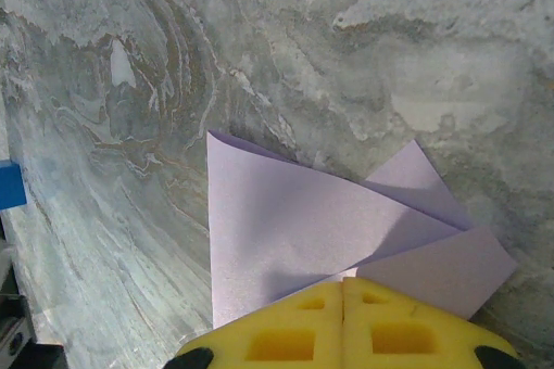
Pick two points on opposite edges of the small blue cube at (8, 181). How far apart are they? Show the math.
Real span ≈ 3.7 cm
Endpoints: (8, 160), (8, 207)
Apparent span = 207 − 160 = 47 px
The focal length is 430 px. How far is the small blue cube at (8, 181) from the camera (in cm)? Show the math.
Depth = focal length × real span ÷ apparent span = 430 × 3.7 ÷ 47 = 33.9 cm
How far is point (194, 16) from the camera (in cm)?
11.8
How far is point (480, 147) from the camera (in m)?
0.068
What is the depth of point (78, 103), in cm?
19.8
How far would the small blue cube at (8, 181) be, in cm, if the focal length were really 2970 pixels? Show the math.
Depth = focal length × real span ÷ apparent span = 2970 × 3.7 ÷ 47 = 233.8 cm
